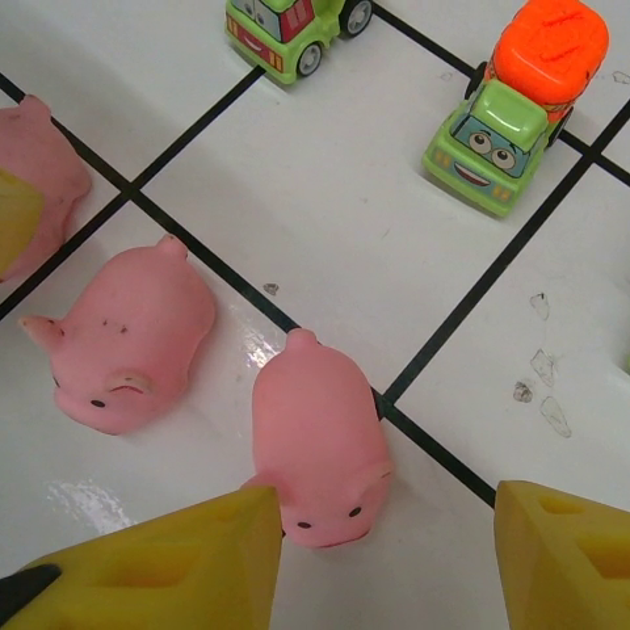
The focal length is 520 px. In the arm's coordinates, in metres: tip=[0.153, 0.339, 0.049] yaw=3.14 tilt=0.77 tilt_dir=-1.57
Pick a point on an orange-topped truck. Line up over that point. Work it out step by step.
Orange-topped truck: at (520, 112)
Going straight down, the gripper lands at: (386, 506)
Error right in the image ≈ 0.036 m
Error up in the image ≈ 0.092 m
Image right, in the arm's axes = (cos(yaw), sin(yaw)) = (cos(3.14), sin(3.14)) = (-1.000, 0.002)
Image up, in the arm's axes = (-sin(yaw), cos(yaw)) = (-0.002, -1.000)
Move = error right × image right + error up × image up = 0.036 × (-1.000, 0.002) + 0.092 × (-0.002, -1.000) = (-0.036, -0.092) m
New position = tip + move = (0.153, 0.339) + (-0.036, -0.092) = (0.117, 0.247) m
Length of the move = √((-0.036)² + (-0.092)²) = 0.099 m
Lined up before moving (within 0.02 m)? 0.099 ≥ 0.02, so no
